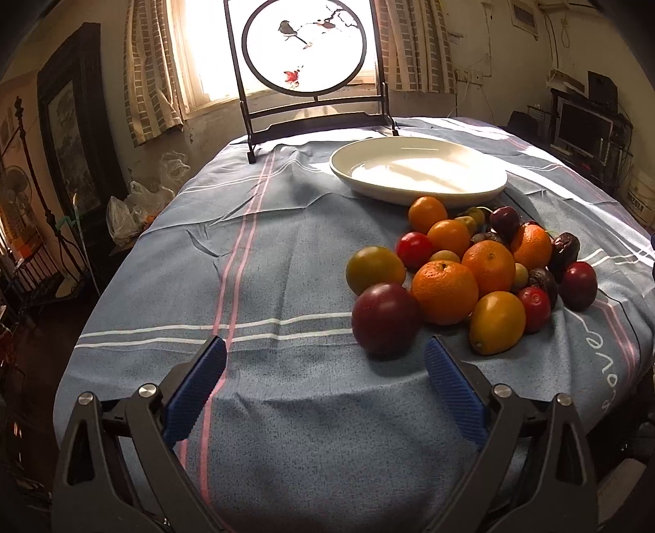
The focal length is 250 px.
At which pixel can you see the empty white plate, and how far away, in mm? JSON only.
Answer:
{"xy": [417, 192], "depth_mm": 227}

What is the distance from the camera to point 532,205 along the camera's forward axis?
243 mm

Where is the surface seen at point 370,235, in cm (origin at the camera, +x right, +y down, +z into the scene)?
(4.2, -3.1, 22.8)

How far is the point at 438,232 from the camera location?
189mm

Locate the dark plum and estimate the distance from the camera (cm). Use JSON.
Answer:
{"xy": [385, 317], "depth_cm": 12.8}

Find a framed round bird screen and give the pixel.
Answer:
[303,44]

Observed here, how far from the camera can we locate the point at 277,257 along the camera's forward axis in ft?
0.758

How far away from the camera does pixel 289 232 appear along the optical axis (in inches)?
10.34

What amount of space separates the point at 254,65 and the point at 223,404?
2.023 feet

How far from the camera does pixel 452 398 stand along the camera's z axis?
0.079 metres

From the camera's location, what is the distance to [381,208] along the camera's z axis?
26.9cm

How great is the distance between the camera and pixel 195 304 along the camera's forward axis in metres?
0.194

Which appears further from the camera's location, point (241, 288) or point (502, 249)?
point (241, 288)

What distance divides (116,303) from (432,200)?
0.338m

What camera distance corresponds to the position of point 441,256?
175 millimetres

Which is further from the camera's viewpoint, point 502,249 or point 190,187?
point 190,187

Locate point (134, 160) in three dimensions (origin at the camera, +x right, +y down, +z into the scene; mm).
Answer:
(-1113, -636, 1051)

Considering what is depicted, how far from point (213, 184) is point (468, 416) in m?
0.468

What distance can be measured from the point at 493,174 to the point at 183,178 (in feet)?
4.113

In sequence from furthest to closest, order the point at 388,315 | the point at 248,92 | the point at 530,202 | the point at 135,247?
the point at 248,92, the point at 135,247, the point at 530,202, the point at 388,315
